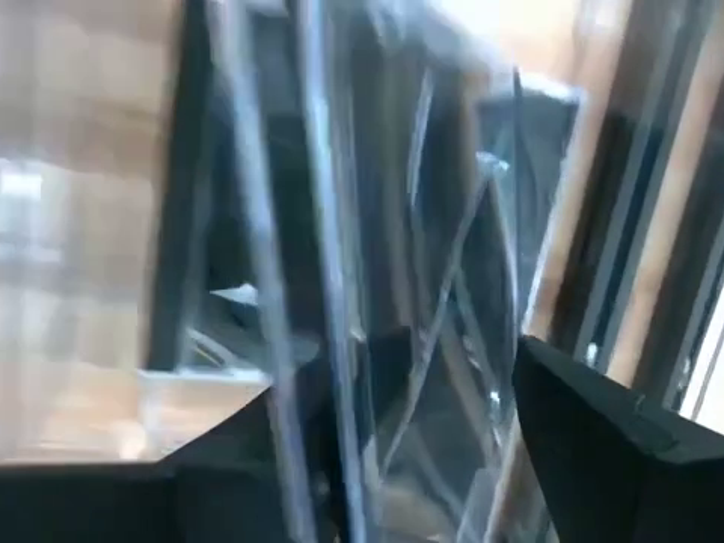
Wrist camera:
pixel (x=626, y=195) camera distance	20.4 centimetres
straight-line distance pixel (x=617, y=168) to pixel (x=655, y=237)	3.9 centimetres
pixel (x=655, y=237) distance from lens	21.2 centimetres
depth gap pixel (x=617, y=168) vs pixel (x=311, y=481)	12.9 centimetres
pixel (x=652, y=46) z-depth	19.3 centimetres
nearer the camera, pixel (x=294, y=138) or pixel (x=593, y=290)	Pixel (x=294, y=138)
